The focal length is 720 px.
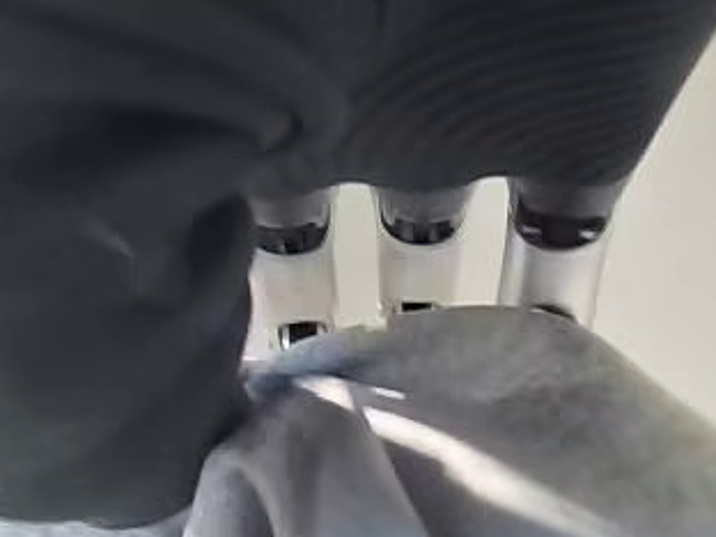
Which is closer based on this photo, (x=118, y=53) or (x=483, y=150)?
(x=118, y=53)

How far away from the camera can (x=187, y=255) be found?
80 mm

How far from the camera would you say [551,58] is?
0.263 ft

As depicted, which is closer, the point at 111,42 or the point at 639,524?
the point at 111,42

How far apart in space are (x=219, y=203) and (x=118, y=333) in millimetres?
18

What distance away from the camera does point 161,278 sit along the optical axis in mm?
78

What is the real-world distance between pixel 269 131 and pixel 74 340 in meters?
0.029

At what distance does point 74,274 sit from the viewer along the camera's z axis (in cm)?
7.0

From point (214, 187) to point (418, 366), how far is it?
5.7 centimetres

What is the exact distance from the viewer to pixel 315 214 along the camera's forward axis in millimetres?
129

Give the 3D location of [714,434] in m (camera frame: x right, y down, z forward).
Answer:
(0.056, 0.026, 0.109)

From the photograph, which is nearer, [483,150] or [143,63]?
[143,63]

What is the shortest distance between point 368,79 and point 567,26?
20 mm

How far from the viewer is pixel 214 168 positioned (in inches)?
3.03

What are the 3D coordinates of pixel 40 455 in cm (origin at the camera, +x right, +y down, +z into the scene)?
(-3.7, 2.2, 8.4)

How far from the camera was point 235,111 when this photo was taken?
0.242ft

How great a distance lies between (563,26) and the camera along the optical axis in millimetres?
76

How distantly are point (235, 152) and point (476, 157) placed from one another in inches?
1.41

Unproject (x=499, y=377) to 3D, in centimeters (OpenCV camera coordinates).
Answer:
(2.4, 1.8, 12.0)

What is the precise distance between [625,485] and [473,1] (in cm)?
7.1

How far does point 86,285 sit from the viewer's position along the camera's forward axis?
2.82 inches
